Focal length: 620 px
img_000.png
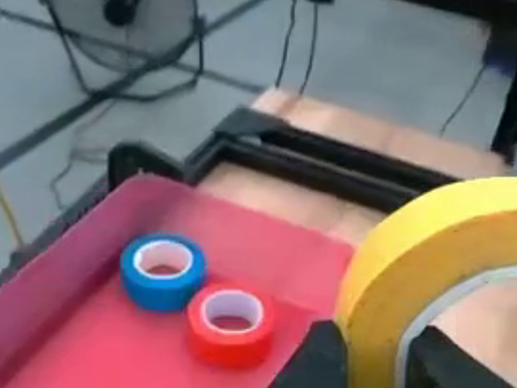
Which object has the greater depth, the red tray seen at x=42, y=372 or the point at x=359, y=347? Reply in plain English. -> Looks like the red tray seen at x=42, y=372.
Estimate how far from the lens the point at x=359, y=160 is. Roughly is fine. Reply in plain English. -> It's roughly 619 mm from the lens.
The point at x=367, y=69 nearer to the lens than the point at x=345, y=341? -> No
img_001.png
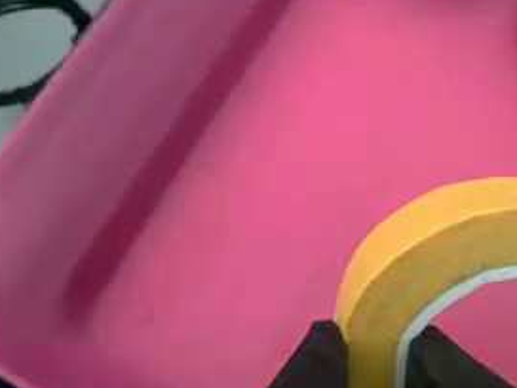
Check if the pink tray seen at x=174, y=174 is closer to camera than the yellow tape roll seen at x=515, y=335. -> No
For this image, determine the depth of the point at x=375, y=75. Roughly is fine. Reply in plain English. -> It's about 203 mm away.
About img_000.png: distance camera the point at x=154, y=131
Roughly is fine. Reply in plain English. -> It's 2319 mm away.
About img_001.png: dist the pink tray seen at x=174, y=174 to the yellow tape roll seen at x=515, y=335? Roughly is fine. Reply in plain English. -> About 114 mm apart.
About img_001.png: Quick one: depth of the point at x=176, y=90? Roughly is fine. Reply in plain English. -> Depth: 190 mm.
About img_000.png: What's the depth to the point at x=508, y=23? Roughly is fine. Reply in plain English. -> It's about 765 mm away.
